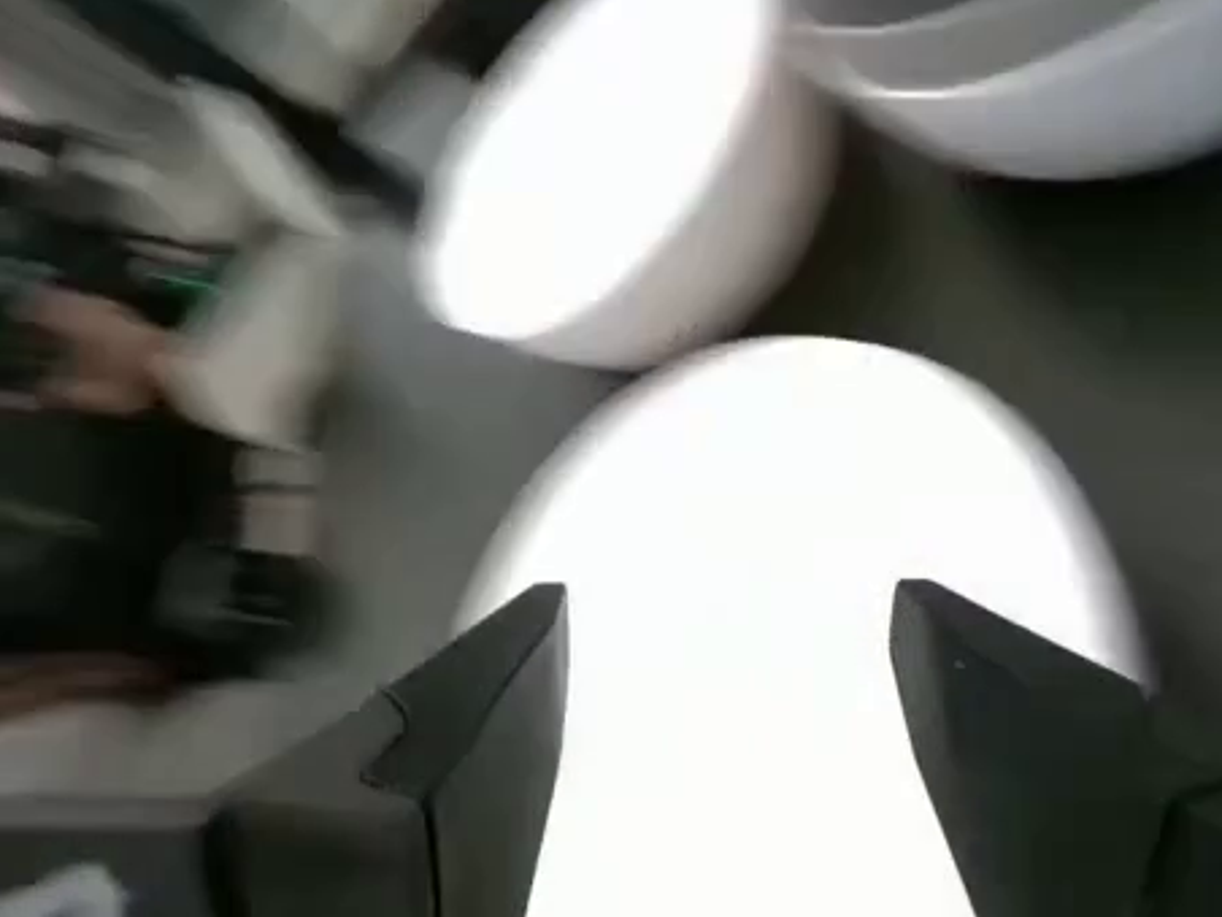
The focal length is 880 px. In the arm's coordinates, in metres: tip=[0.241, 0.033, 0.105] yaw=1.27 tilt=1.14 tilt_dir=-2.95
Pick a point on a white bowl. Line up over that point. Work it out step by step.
White bowl: pixel (790, 561)
Spot straight below the gripper: (1071, 768)
Error right in the picture ≈ -0.060 m
Error up in the picture ≈ 0.066 m
Picture right, in the arm's axes = (cos(yaw), sin(yaw)) = (cos(1.27), sin(1.27)) = (0.296, 0.955)
Picture up, in the arm's axes = (-sin(yaw), cos(yaw)) = (-0.955, 0.296)
Move = error right · picture right + error up · picture up = -0.060 · (0.296, 0.955) + 0.066 · (-0.955, 0.296) = (-0.081, -0.038) m
New position = tip + move = (0.241, 0.033) + (-0.081, -0.038) = (0.160, -0.005) m
Length of the move = √((-0.081)² + (-0.038)²) = 0.089 m
Lined up already (within 0.02 m)? 0.089 ≥ 0.02, so no
